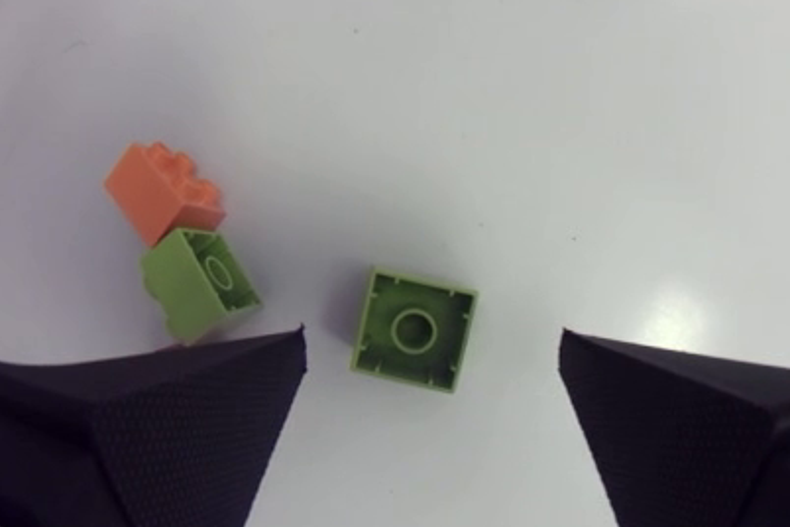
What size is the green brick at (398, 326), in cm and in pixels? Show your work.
Real size ≈ 3.1 cm
Edge pixels: (362, 318), (464, 342)
Size in the image = √((464 - 362)² + (342 - 318)²) = 105 px
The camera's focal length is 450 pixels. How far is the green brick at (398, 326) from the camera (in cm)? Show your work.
Depth = focal length · real size / size in the image = 450 · 3.1 / 105 = 13.3 cm
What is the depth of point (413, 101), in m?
0.153
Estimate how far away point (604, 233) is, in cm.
15.1
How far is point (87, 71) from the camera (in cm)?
15.2
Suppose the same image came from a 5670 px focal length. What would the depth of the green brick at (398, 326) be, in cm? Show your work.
Depth = focal length · real size / size in the image = 5670 · 3.1 / 105 = 167.4 cm
